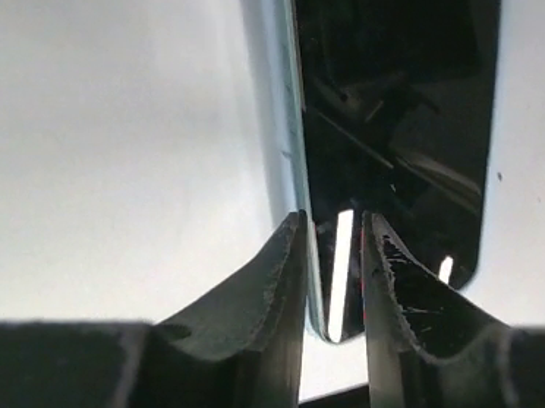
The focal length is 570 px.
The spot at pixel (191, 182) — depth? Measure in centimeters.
17.9 centimeters
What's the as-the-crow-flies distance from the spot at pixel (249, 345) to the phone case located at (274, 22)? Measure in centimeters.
11.3 centimeters
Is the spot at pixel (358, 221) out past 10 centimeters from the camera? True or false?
True
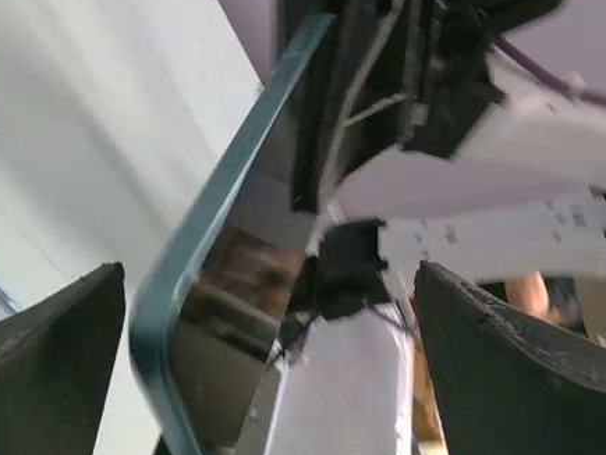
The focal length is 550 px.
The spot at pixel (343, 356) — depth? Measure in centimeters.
78.8 centimeters
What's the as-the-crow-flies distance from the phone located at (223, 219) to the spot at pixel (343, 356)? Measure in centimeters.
70.2 centimeters
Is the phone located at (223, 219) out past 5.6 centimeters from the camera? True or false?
True
